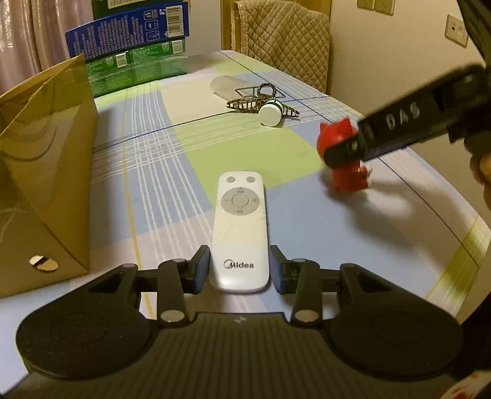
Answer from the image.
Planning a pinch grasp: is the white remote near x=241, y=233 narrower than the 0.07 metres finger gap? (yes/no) Yes
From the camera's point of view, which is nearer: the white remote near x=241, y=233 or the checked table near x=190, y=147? The white remote
